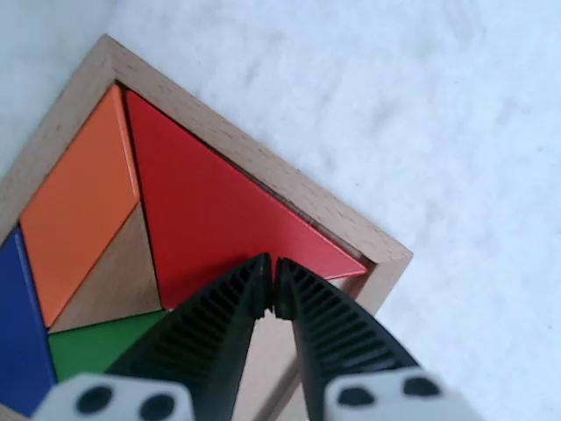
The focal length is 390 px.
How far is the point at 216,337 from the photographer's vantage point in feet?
0.308

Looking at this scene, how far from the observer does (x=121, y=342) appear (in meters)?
0.131

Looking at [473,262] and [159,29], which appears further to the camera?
[473,262]

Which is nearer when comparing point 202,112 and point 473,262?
point 202,112

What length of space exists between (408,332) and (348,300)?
2.41 inches

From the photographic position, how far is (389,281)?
5.55 inches

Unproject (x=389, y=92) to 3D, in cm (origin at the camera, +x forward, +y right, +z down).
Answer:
(14.4, 3.7, -4.3)

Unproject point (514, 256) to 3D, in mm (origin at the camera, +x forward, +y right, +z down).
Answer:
(157, 90, 18)

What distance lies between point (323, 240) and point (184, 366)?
0.218 ft

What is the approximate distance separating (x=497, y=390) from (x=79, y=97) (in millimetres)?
188

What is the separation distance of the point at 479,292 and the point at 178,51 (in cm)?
14.2

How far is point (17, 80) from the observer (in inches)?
4.79

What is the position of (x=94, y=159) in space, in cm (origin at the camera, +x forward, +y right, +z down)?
(12.5, -6.1, -1.6)

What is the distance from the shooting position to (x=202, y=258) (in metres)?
0.133

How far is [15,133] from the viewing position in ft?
0.402

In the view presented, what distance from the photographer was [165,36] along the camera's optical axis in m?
0.129

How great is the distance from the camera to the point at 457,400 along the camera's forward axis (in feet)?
0.230

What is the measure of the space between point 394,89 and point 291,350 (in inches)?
4.01

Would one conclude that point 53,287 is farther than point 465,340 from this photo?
No

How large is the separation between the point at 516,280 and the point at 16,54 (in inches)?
7.64

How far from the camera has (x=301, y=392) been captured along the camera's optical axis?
0.143m
